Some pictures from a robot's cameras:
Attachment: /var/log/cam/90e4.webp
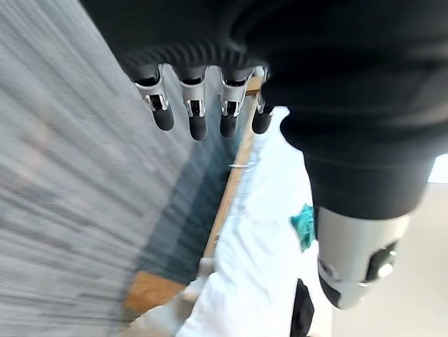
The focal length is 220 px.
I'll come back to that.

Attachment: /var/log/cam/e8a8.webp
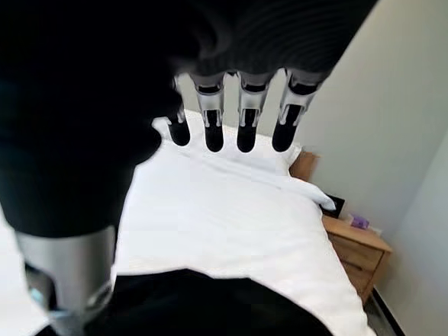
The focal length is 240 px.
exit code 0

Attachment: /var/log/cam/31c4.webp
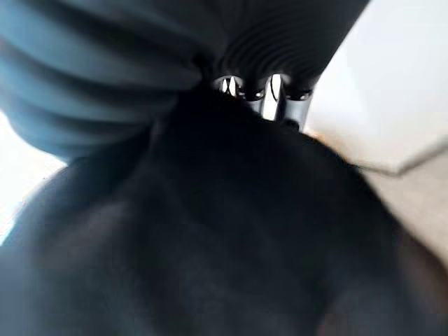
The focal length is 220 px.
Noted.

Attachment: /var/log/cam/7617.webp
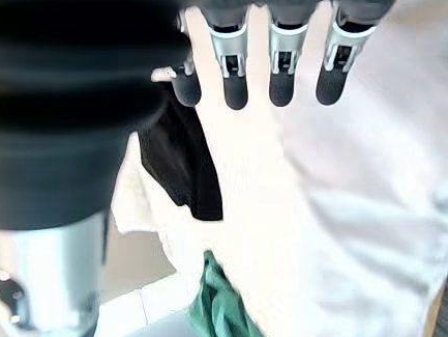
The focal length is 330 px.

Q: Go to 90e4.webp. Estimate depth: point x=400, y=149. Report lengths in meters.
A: 0.061
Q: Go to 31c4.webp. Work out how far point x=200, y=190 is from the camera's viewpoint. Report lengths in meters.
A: 0.063
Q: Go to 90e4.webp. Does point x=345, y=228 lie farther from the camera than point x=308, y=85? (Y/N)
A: Y
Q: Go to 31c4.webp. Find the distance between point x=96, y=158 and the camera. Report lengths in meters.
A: 0.067
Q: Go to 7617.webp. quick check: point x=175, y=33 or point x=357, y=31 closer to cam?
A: point x=175, y=33
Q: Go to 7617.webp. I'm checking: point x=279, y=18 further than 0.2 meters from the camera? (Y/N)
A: N
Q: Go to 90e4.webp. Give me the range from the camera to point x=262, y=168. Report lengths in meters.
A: 0.747
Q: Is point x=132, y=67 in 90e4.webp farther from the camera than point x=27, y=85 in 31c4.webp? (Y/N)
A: Y
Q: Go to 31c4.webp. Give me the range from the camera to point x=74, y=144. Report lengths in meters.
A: 0.064
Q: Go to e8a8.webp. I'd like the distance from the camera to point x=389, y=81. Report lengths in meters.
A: 1.080
